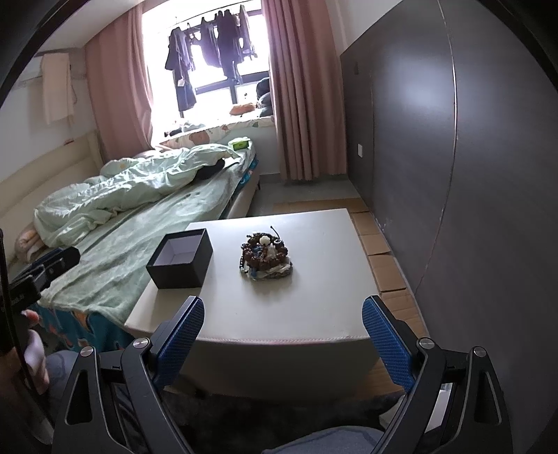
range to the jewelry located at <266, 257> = 38 cm
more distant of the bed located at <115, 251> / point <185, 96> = point <185, 96>
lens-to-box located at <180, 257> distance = 44 cm
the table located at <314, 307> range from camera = 30 cm
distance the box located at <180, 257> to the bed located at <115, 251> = 29 cm
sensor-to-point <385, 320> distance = 9 cm
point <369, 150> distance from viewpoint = 119 cm
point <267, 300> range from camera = 33 cm
